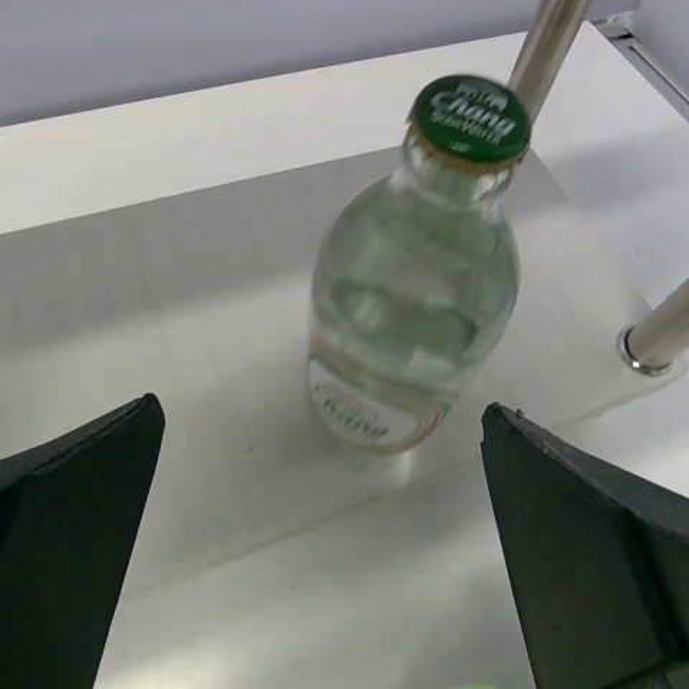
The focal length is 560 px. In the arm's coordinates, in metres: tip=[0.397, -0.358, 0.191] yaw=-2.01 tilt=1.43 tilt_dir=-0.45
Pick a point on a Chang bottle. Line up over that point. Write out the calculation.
Chang bottle: pixel (418, 300)
Where the gripper would land: (298, 517)
Offset right in the picture ≈ 0.026 m
Offset up in the picture ≈ 0.032 m
Picture right, in the arm's axes = (cos(yaw), sin(yaw)) = (cos(-2.01), sin(-2.01)) = (-0.425, -0.905)
Picture up, in the arm's axes = (-sin(yaw), cos(yaw)) = (0.905, -0.425)
Move = offset right × picture right + offset up × picture up = 0.026 × (-0.425, -0.905) + 0.032 × (0.905, -0.425) = (0.018, -0.037) m
Target = tip + move = (0.397, -0.358) + (0.018, -0.037) = (0.415, -0.395) m
Distance to move = √(0.018² + (-0.037)²) = 0.041 m
Lined up to begin with (within 0.02 m)? 0.041 ≥ 0.02, so no
